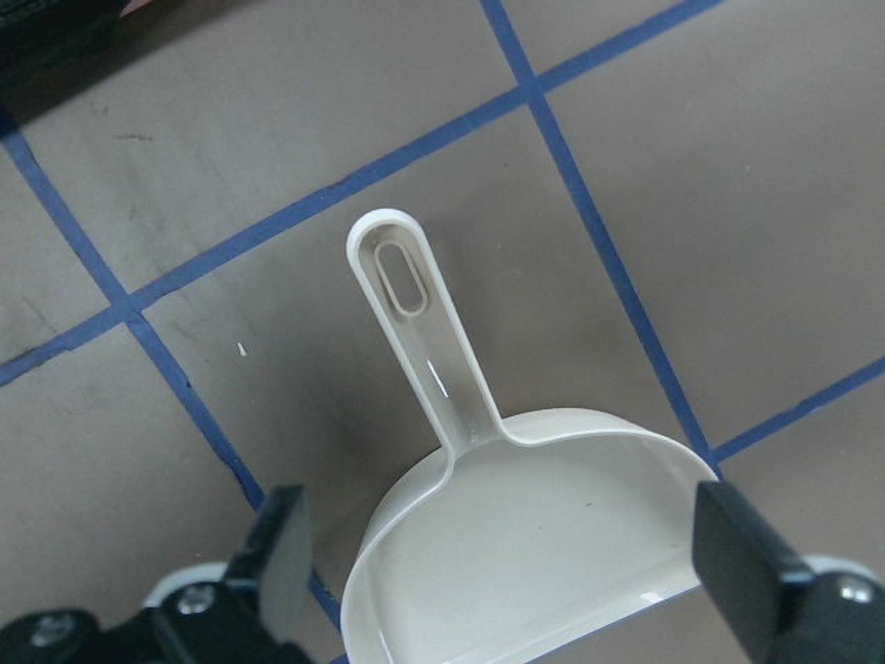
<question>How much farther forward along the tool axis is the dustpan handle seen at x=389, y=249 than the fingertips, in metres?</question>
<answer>0.198 m</answer>
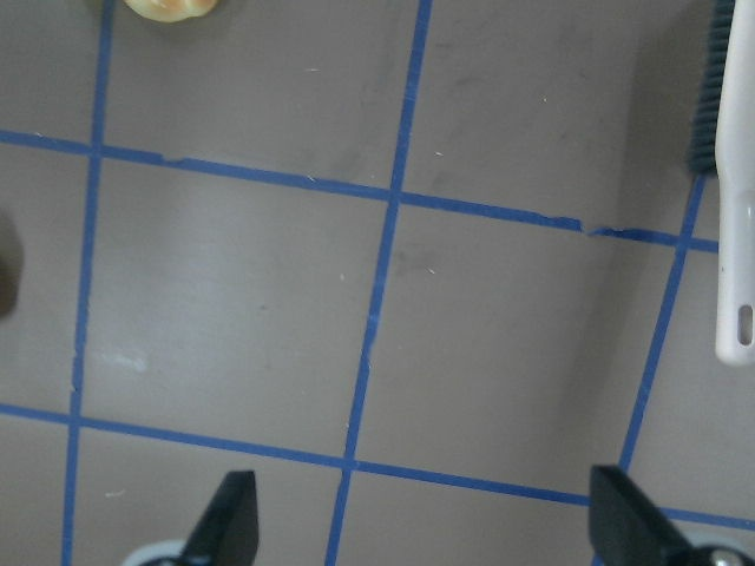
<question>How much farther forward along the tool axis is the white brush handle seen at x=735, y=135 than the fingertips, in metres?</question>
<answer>0.231 m</answer>
